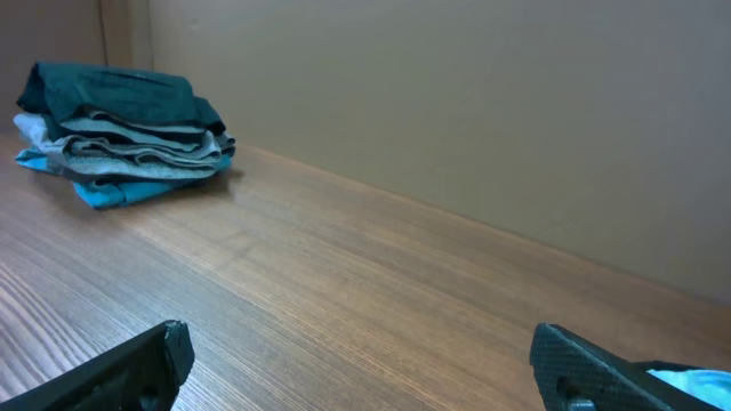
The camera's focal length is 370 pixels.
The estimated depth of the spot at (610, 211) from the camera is 20.5 inches.
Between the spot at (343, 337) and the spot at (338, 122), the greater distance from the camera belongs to the spot at (338, 122).
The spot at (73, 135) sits 18.4 inches from the camera.
